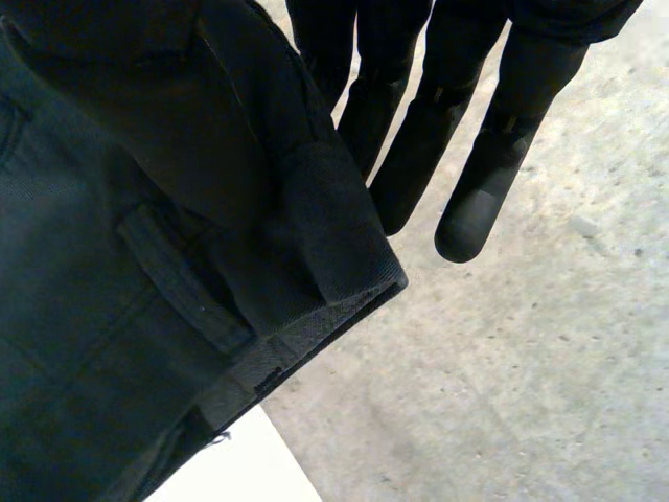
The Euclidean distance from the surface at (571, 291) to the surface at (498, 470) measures 0.276 m.
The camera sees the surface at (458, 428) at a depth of 0.604 m.
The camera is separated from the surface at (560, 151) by 0.602 m.
